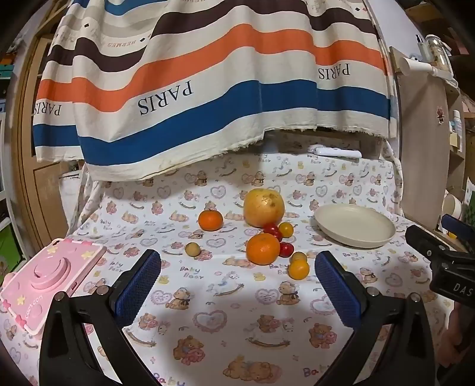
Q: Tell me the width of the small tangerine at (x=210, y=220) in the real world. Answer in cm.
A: 5.2
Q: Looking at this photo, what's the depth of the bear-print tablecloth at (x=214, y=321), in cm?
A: 16.2
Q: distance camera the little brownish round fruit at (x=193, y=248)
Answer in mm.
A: 276
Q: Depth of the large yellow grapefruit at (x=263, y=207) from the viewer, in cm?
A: 34.8
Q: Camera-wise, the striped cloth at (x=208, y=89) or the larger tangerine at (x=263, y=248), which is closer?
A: larger tangerine
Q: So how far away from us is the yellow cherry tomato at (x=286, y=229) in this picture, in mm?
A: 327
